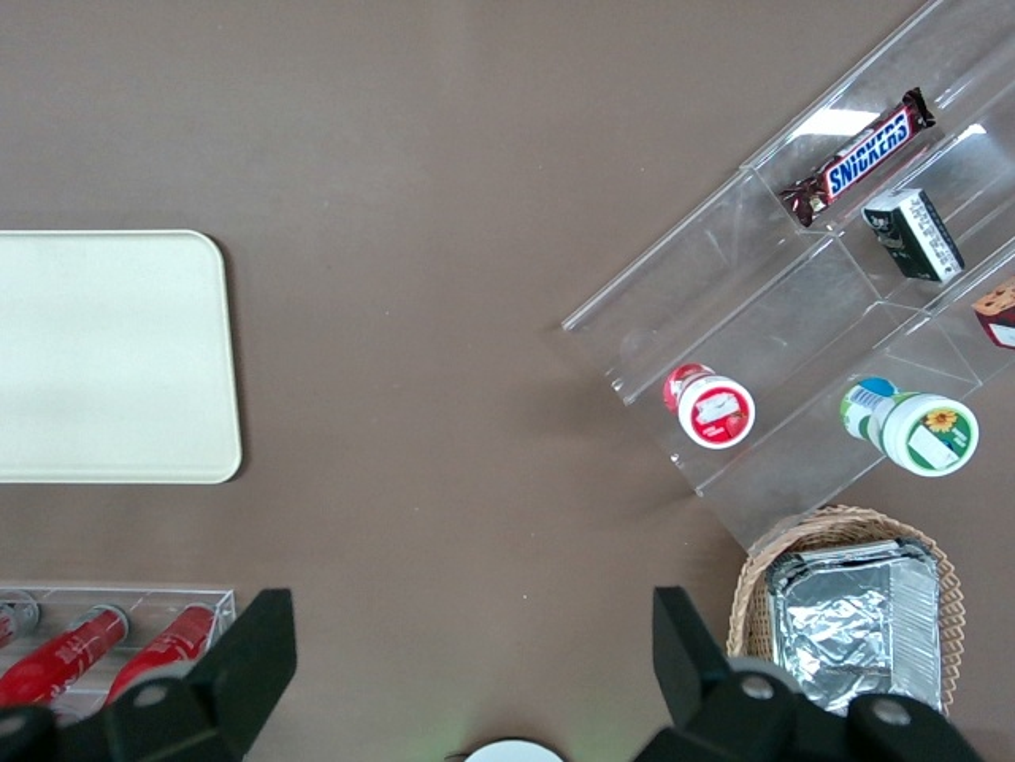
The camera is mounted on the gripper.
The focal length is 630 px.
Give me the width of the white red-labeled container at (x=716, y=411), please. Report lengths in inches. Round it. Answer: 2
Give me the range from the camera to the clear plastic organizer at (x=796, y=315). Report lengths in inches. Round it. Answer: 24
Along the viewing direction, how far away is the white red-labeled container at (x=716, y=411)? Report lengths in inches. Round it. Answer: 17
